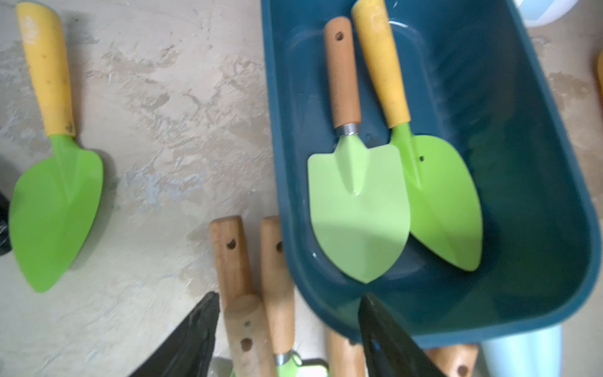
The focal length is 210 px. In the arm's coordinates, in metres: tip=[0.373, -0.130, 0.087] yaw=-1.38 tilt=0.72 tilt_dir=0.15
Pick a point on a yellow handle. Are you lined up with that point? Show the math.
Yellow handle: at (369, 12)
Going straight down, the gripper lands at: (291, 286)
Gap right in the image ≈ 0.061 m
Gap up in the image ≈ 0.187 m
Image right, in the arm's axes = (cos(yaw), sin(yaw)) = (cos(-1.38), sin(-1.38)) = (0.190, -0.982)
Image up, in the arm's axes = (-sin(yaw), cos(yaw)) = (0.982, 0.190)
Move = gap right × image right + gap up × image up = 0.061 × (0.190, -0.982) + 0.187 × (0.982, 0.190) = (0.195, -0.024) m
Goal = tip + move = (0.373, -0.130) + (0.195, -0.024) = (0.568, -0.154) m
Length of the move = √(0.195² + (-0.024)²) = 0.196 m
Lined up (within 0.02 m)? 0.196 ≥ 0.02, so no
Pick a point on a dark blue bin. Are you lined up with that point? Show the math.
Dark blue bin: at (480, 98)
Going straight down, the gripper lands at: (291, 286)
Gap right in the image ≈ 0.142 m
Gap up in the image ≈ 0.122 m
Image right, in the arm's axes = (cos(yaw), sin(yaw)) = (cos(-1.38), sin(-1.38)) = (0.190, -0.982)
Image up, in the arm's axes = (-sin(yaw), cos(yaw)) = (0.982, 0.190)
Move = gap right × image right + gap up × image up = 0.142 × (0.190, -0.982) + 0.122 × (0.982, 0.190) = (0.147, -0.116) m
Goal = tip + move = (0.373, -0.130) + (0.147, -0.116) = (0.520, -0.246) m
Length of the move = √(0.147² + (-0.116)²) = 0.187 m
Lined up (within 0.02 m)? 0.187 ≥ 0.02, so no
